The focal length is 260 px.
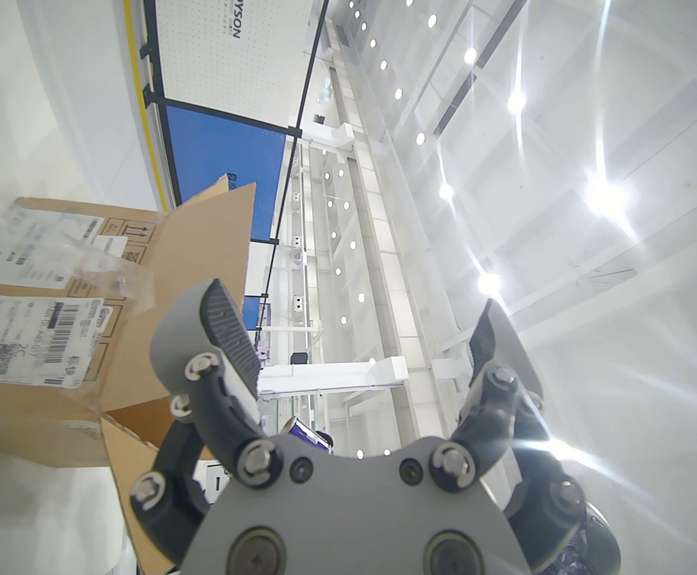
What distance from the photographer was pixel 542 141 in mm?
3534

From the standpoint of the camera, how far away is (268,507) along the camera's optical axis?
0.051 metres

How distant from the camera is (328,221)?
8033mm

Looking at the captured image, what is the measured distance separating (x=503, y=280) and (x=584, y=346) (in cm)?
140.6

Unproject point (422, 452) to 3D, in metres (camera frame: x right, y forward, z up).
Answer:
(0.015, 0.058, -0.038)

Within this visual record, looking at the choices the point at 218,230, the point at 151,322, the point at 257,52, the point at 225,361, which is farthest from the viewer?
the point at 257,52

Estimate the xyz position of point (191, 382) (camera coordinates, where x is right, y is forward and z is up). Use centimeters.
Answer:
(-4.8, 7.4, -2.8)

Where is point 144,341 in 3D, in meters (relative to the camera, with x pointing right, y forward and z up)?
(-0.172, 0.204, -0.044)

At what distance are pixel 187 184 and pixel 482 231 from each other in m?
4.202

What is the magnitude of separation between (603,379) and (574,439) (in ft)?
2.932

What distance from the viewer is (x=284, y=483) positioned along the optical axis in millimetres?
54

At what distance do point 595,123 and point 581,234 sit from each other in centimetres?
139.7

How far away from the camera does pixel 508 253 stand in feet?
13.516

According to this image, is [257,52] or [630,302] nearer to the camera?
[257,52]

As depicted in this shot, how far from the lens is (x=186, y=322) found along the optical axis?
84 mm

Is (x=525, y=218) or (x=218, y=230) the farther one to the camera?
(x=525, y=218)

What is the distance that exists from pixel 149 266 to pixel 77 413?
14.0 centimetres

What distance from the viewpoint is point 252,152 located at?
229.1 cm

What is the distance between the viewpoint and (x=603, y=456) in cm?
291.3

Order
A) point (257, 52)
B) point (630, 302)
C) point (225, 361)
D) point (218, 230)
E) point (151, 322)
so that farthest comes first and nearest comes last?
point (630, 302), point (257, 52), point (218, 230), point (151, 322), point (225, 361)

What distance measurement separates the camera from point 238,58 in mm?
1727

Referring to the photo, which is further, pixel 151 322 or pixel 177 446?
pixel 151 322

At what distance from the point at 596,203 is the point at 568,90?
5.193 feet
